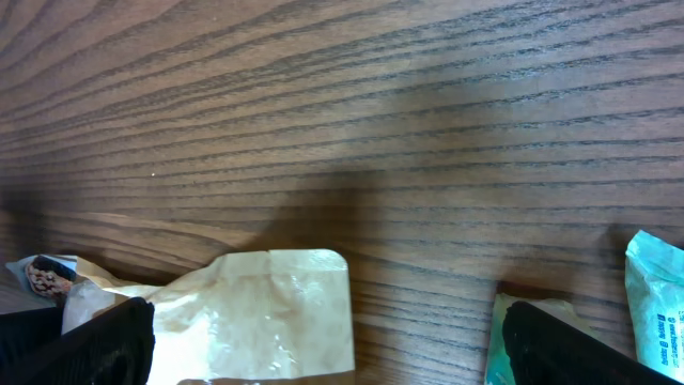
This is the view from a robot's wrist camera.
* **the teal packet at (654, 273) lateral offset from jaws:** Right: 9.3 cm.
* **wrist cam up-down from the gripper axis to the teal packet at (654, 273):** Up: 0.7 cm.
* **fingers to the teal packet at (654, 273) forward along the gripper's axis:** 1.1 cm.
